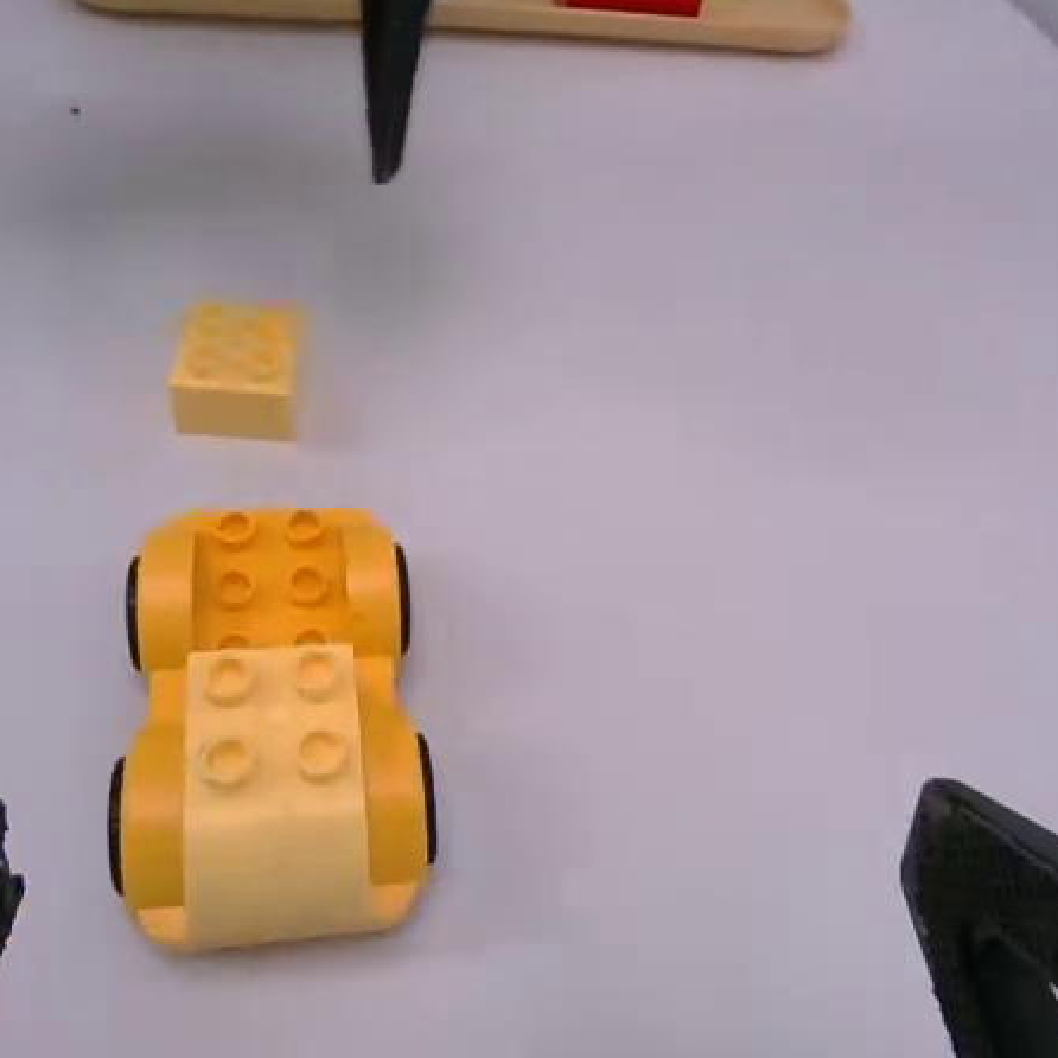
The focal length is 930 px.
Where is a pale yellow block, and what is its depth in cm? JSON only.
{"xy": [276, 800], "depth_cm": 16.2}
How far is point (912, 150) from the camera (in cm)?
40.3
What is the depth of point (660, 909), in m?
0.196
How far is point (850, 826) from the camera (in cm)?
21.2
